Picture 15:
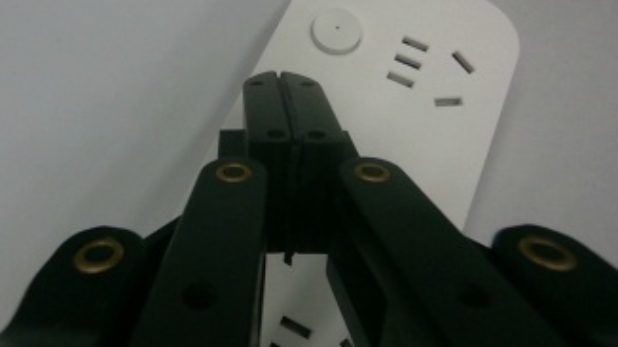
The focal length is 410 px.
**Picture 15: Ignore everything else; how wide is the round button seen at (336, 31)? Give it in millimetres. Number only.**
15

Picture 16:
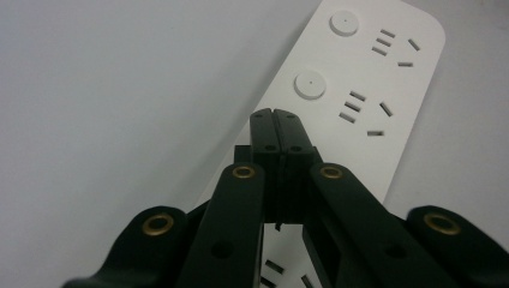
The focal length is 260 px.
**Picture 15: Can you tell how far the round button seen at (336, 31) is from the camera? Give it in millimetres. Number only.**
123

